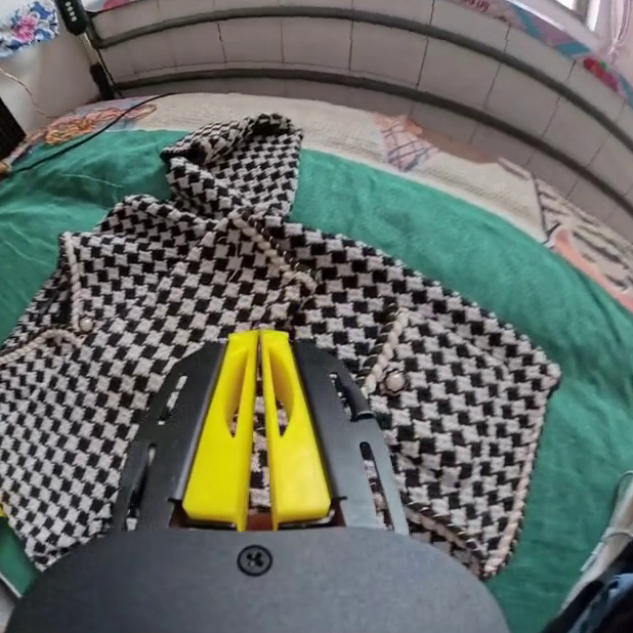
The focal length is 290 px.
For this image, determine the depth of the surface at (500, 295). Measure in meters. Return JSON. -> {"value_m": 0.391}
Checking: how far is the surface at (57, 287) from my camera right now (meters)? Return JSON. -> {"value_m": 0.355}
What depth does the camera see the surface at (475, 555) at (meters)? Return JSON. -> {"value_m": 0.212}
